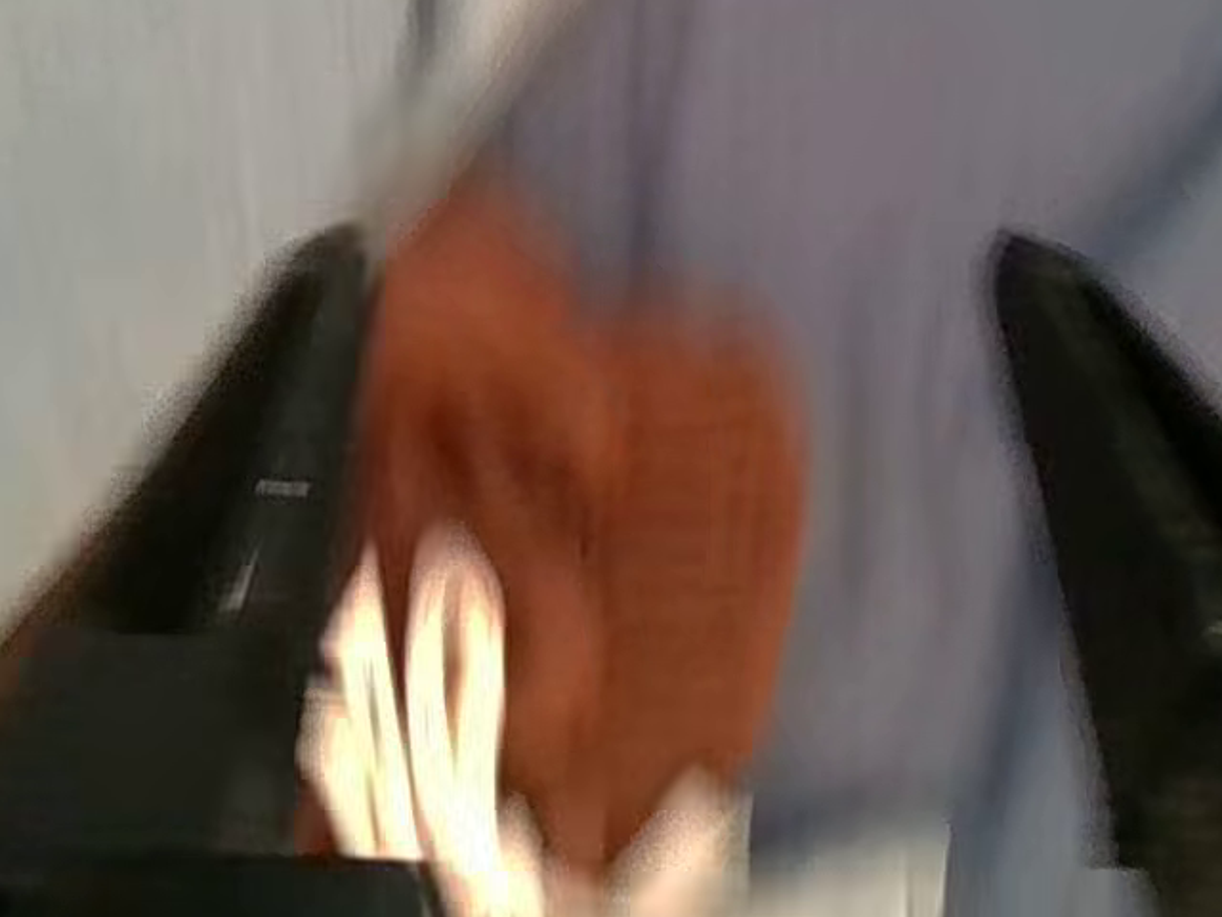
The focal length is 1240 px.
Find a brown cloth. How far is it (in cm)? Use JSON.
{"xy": [573, 430], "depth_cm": 19.3}
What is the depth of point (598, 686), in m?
0.20
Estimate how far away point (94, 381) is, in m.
0.19
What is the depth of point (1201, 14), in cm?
24.8
